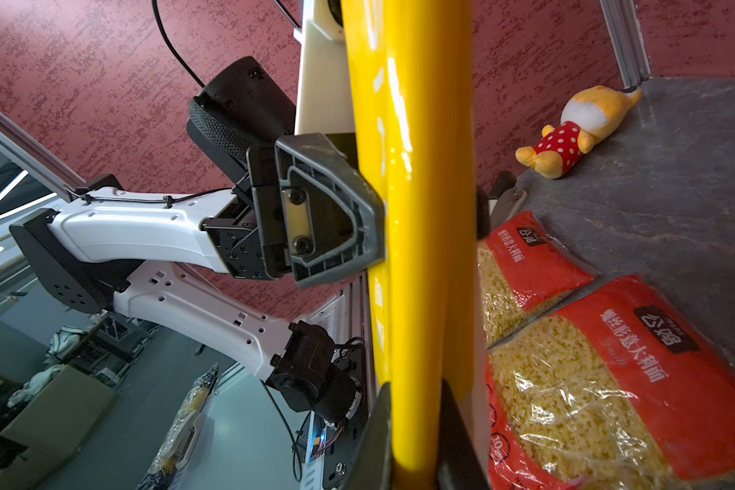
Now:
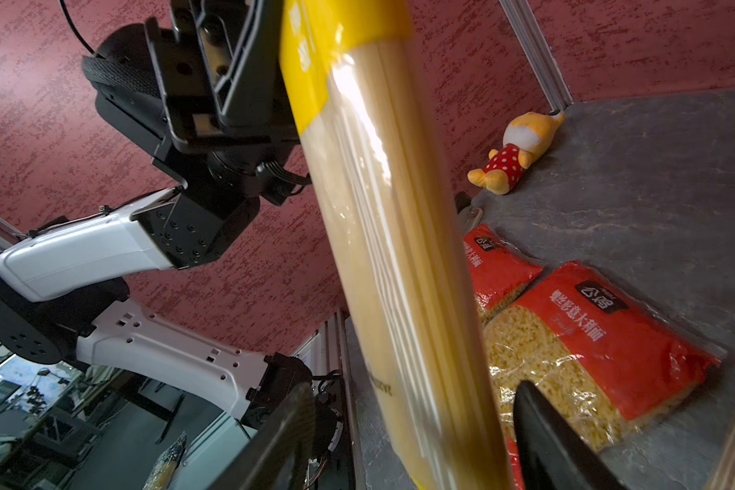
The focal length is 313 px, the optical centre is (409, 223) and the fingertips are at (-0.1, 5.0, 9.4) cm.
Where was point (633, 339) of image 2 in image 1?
[703, 391]
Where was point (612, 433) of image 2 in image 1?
[658, 487]
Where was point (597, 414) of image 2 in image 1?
[643, 463]
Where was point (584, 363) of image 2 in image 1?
[636, 404]
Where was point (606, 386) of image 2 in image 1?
[660, 437]
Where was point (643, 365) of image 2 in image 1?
[712, 424]
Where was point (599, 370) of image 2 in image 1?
[654, 417]
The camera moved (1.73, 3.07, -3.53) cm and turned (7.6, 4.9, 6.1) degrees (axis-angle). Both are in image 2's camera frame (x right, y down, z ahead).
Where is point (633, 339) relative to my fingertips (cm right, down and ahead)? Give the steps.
Same point in image 1: (703, 391)
Lens distortion: small
Corrected for the turn = (703, 391) rotated by (-7.6, -4.9, -6.1) degrees = (693, 401)
Shift in y = 401 - 339 = 62 px
Pixels from centre = 401 - 223 = 178 px
Depth = (focal length × move down - pixels from centre × move ahead) / shift = (313 × 3.07 - 178 × (-3.53)) / 62 = (960.91 - (-628.34)) / 62 = 1589.25 / 62 = 25.6 cm
Right of the camera ≈ 18.4 cm
Down from the camera ≈ 8.9 cm
Offset = (right, down, depth) - fingertips = (18.4, 8.9, 25.6) - (-0.1, 5.0, 9.4) = (18.5, 3.9, 16.2) cm
Between the fingers? no
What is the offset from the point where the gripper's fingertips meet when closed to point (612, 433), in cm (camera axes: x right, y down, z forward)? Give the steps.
Same point in image 1: (658, 487)
Lens distortion: small
Corrected for the turn = (658, 487) rotated by (-7.6, -4.9, -6.1) degrees = (673, 515)
Shift in y = 515 - 433 = 82 px
Pixels from centre = 515 - 223 = 292 px
Depth = (focal length × move down - pixels from centre × move ahead) / shift = (313 × 3.07 - 292 × (-3.53)) / 82 = (960.91 - (-1030.76)) / 82 = 1991.67 / 82 = 24.3 cm
Right of the camera ≈ 15.9 cm
Down from the camera ≈ 15.3 cm
Offset = (right, down, depth) - fingertips = (15.9, 15.3, 24.3) - (-0.1, 5.0, 9.4) = (16.0, 10.3, 14.9) cm
Between the fingers? no
